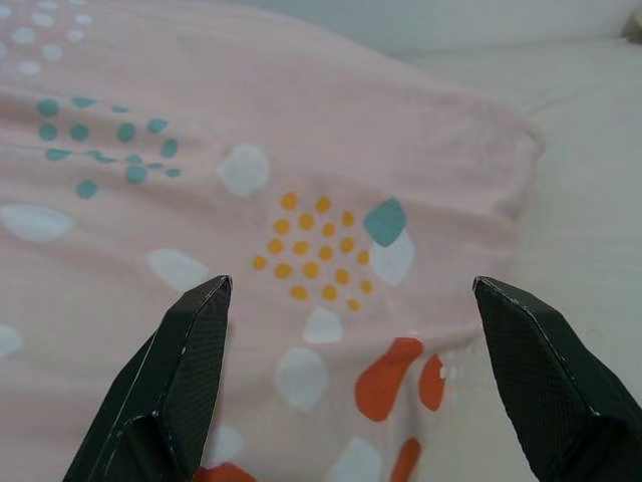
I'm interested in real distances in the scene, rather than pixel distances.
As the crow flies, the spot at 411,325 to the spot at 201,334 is 5.4 in.
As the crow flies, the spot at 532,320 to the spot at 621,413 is 0.9 in.
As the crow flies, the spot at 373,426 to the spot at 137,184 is 5.4 in.
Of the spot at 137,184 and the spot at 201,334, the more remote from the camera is the spot at 137,184.
